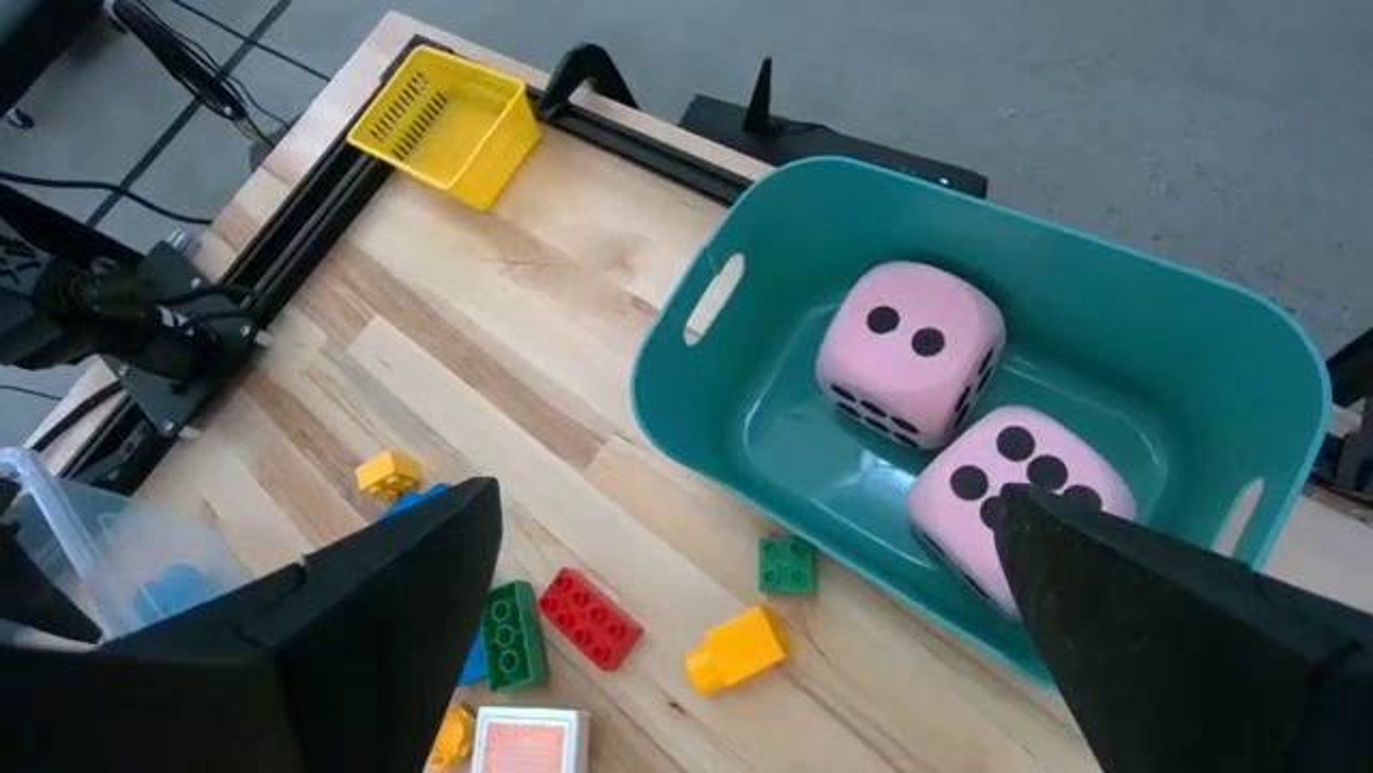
Q1. I'm curious how wide the small yellow block at pixel <741, 651> is.
A) 0.032m
B) 0.069m
A1. A)

Q2. How much is the distance from the small yellow block at pixel <741, 651> to the teal tub at pixel <1161, 357>?
A) 0.269m
B) 0.155m
C) 0.089m
D) 0.466m
A2. A)

Q3. Depth reading at the teal tub?
A) 0.349m
B) 0.498m
C) 0.712m
D) 1.017m
A3. A)

Q4. How much length does the small yellow block at pixel <741, 651> have?
A) 0.175m
B) 0.085m
C) 0.059m
D) 0.122m
A4. C)

